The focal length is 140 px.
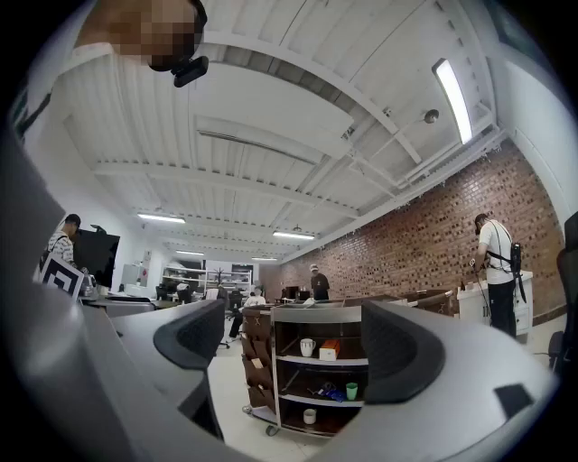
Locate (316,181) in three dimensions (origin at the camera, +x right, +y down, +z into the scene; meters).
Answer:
(0.481, -0.925, 2.393)

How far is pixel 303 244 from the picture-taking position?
17.503ft

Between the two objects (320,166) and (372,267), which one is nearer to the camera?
(320,166)

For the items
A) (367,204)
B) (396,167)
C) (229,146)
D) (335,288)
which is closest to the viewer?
(229,146)

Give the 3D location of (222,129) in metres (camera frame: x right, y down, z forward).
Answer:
(-0.678, -1.032, 1.095)

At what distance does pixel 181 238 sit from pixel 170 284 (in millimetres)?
2032

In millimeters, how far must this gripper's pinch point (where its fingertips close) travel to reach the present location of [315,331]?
1229

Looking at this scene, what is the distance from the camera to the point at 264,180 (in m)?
2.30

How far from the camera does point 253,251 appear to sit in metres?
5.21

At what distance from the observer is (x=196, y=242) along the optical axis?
435.5 centimetres

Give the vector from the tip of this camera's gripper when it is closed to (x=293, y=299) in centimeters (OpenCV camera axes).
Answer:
(11.7, 265.1, 506.9)

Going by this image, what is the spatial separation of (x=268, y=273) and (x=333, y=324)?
4.80 m

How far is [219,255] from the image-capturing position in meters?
4.70

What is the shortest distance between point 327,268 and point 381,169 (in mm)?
3184

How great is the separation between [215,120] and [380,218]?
3.37m

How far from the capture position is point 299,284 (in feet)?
18.12

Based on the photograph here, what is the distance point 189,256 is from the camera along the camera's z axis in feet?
14.69

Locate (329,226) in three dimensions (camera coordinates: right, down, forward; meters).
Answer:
(1.238, -0.166, 4.248)

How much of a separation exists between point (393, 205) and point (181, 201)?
4655 millimetres

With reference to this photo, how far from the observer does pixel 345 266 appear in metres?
3.51

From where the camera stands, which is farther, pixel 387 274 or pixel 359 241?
pixel 359 241

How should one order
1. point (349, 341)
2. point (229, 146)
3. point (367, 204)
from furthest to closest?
point (367, 204), point (229, 146), point (349, 341)

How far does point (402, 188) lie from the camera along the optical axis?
2.24m

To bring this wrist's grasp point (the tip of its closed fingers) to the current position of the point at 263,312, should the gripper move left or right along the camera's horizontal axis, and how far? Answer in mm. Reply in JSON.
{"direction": "left", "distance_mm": 171}

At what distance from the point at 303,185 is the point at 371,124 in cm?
147.9

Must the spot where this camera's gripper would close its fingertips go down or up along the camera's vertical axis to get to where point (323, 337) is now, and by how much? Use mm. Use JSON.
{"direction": "down", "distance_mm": 830}
